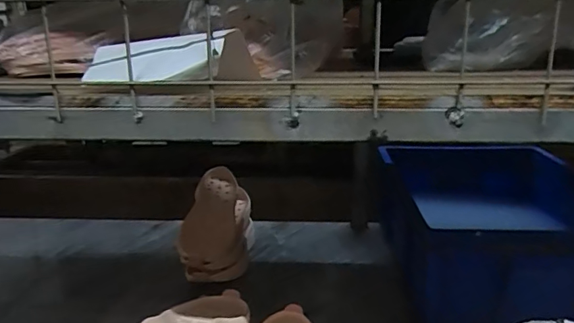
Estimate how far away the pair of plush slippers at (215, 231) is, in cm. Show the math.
Edges: (216, 166), (216, 282)
Real span ≈ 22.9 cm
Span in the image = 282 − 166 = 116 px
Focal length ≈ 480 px
Distance = focal length × real span / span in the image = 480 × 22.9 / 116 = 94.8 cm
